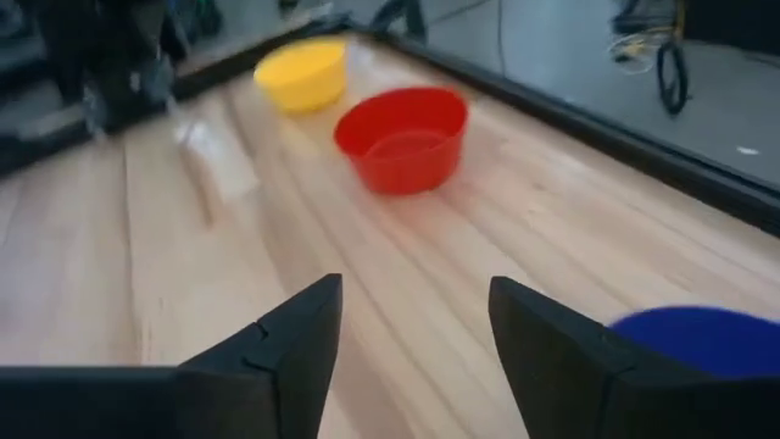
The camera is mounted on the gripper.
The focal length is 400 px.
Is the red bowl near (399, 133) inside 20 centimeters of the manipulator's finger tips?
No
